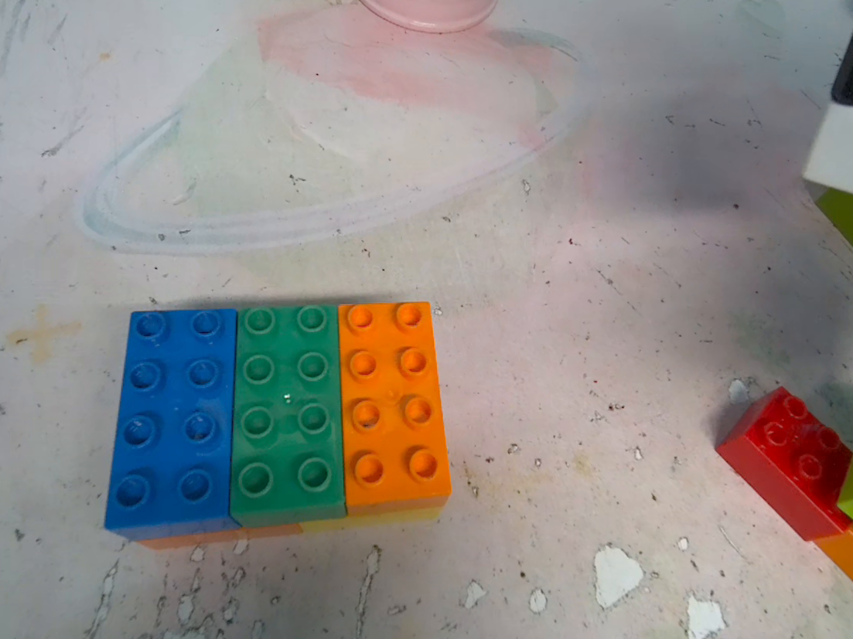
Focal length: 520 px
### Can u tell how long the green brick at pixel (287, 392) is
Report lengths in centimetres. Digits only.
6.5

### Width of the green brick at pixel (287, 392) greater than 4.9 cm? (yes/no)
no

